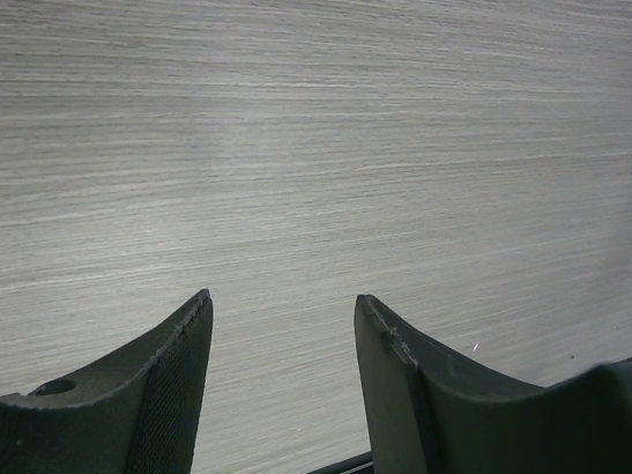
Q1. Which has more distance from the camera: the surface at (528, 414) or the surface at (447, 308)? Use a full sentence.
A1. Of the surface at (447, 308) and the surface at (528, 414), the camera is farther from the surface at (447, 308).

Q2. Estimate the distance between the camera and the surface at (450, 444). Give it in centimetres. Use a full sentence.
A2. The surface at (450, 444) appears at a camera distance of 6.4 centimeters.

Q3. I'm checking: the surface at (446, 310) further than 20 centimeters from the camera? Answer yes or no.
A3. Yes

